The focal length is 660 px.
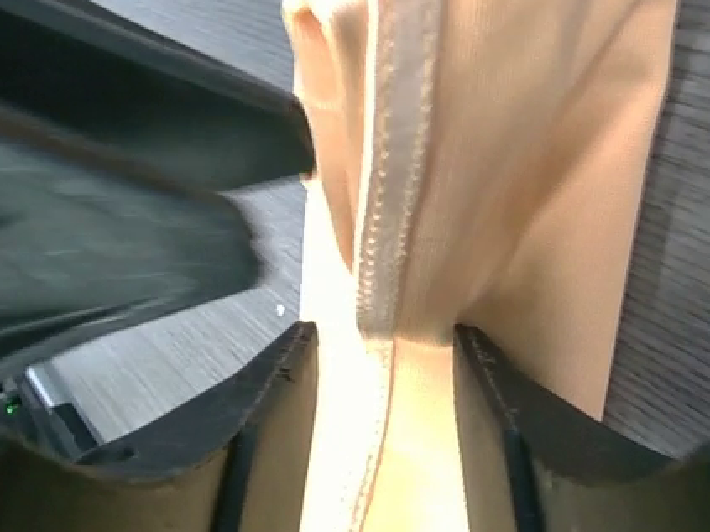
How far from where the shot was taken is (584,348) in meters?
0.125

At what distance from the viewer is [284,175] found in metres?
0.126

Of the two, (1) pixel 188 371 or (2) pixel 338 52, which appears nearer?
(2) pixel 338 52

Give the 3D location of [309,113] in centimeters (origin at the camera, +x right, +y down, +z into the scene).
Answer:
(-0.8, -2.8, 12.2)

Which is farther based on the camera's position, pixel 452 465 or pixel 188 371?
pixel 188 371

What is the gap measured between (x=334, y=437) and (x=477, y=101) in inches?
4.05

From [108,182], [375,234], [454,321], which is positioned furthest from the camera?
[454,321]

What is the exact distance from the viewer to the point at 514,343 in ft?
0.430

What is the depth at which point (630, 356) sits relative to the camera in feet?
0.412

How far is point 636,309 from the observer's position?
123mm

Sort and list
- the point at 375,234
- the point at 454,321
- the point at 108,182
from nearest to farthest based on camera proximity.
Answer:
the point at 108,182, the point at 375,234, the point at 454,321

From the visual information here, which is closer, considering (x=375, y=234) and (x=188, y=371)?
(x=375, y=234)

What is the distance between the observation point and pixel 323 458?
0.581ft

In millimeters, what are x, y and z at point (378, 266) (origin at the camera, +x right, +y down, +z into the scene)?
(4, 0, 116)

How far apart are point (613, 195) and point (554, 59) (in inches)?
1.08

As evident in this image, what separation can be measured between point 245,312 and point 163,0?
118mm

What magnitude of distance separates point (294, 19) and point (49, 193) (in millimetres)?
51

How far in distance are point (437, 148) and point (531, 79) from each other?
1.8 cm

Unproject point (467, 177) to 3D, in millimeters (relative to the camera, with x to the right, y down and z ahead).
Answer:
(19, -15, 108)

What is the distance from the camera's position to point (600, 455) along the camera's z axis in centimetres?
7.4

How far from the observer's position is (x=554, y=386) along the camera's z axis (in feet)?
0.424

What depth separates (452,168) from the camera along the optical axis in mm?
106
